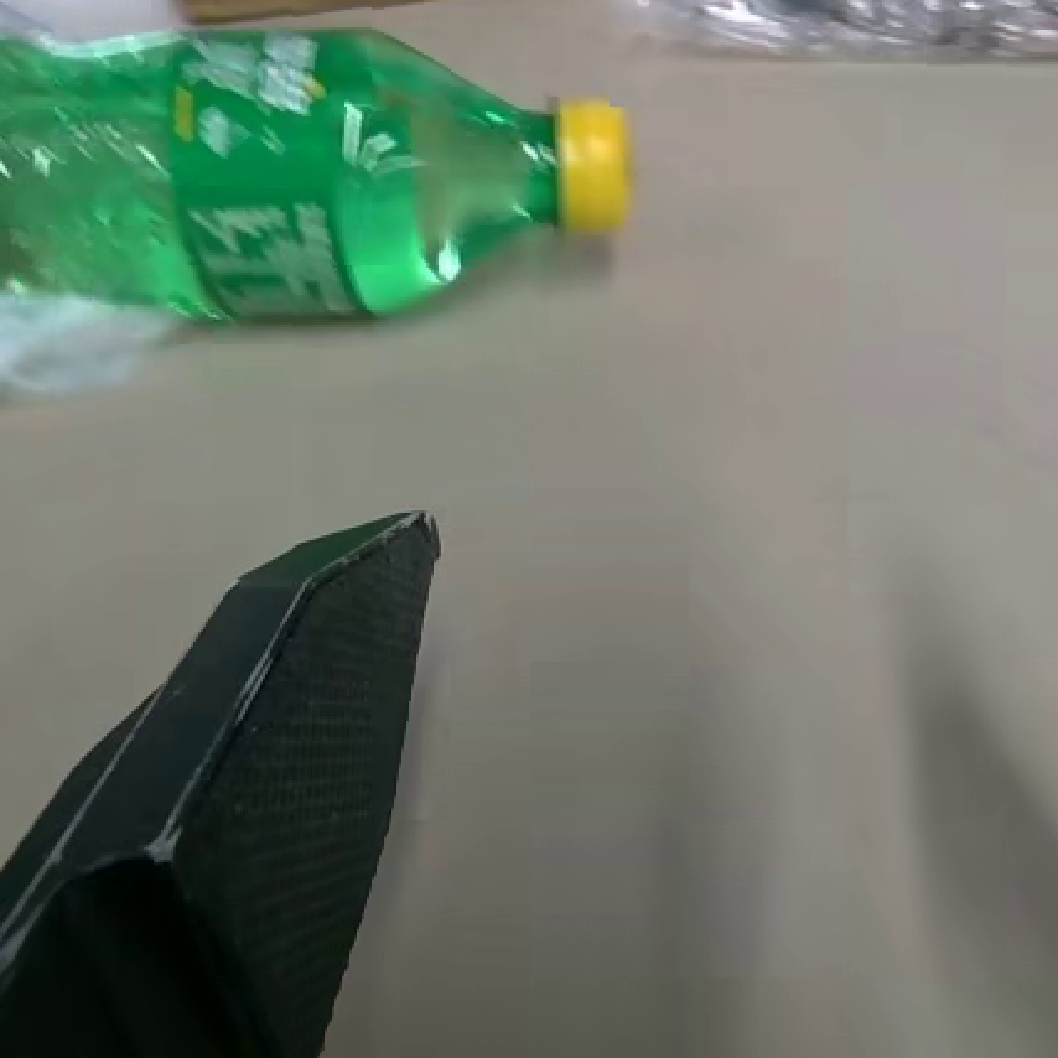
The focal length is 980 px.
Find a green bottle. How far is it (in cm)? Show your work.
Position in the image: (244, 167)
Edges: (263, 30), (263, 320)
Size in the image = 320 - 30 = 290 px
True size ≈ 5.8 cm
Depth = focal length * true size / size in the image = 980 * 5.8 / 290 = 19.6 cm
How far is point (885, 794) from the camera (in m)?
0.12
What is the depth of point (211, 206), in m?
0.18
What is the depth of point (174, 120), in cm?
18.3
